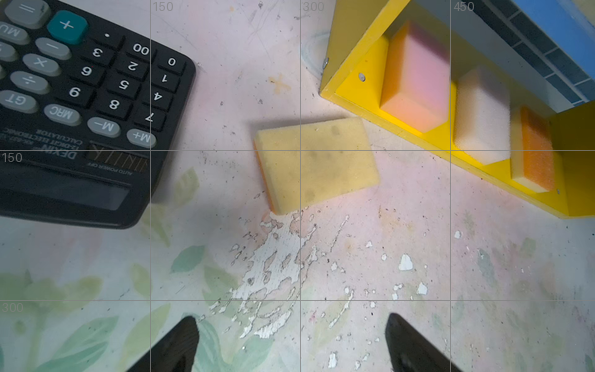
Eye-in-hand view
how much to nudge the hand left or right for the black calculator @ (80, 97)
0.133 meters left
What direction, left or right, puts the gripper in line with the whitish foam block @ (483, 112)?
Right
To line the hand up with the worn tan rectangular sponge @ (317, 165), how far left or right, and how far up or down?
0.028 meters right, then 0.031 meters up
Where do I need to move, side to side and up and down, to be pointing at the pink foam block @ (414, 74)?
0.140 meters right, then 0.103 meters up
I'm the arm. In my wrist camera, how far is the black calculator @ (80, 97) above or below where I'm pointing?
0.085 meters up
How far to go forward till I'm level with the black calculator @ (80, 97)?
~0.090 meters
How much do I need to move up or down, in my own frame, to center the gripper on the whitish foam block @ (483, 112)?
0.064 meters up
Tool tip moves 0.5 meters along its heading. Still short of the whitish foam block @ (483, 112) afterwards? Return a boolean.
False
